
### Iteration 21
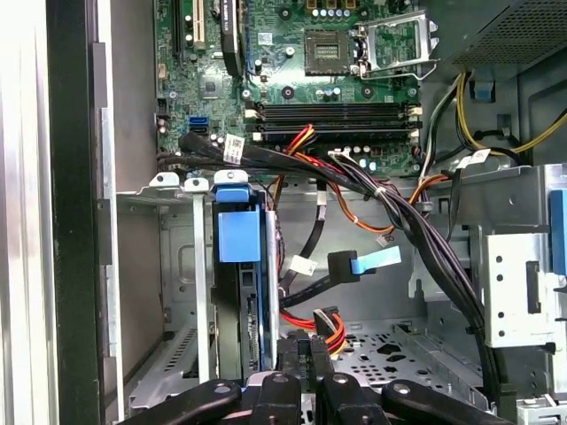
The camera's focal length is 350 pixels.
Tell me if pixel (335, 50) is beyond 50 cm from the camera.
no
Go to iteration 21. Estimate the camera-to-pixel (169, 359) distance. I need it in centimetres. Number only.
24.5
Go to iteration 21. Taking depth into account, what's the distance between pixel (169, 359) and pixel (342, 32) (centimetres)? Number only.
31.4

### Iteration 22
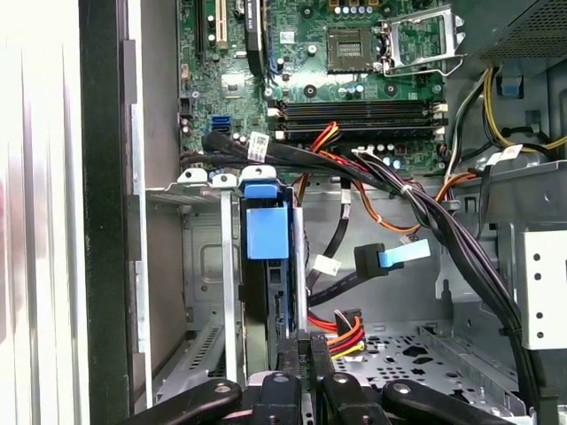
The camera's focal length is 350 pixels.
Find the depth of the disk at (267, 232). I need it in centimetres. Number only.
18.0
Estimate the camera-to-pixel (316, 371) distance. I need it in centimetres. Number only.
12.1
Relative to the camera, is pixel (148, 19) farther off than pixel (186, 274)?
no
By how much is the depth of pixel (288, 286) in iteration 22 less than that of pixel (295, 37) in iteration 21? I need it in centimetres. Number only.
13.7
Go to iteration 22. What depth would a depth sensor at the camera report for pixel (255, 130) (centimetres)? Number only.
32.0
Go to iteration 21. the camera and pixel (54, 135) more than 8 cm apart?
yes
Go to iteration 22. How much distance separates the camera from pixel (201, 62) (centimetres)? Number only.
31.6
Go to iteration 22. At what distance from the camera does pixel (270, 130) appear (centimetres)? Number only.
30.5
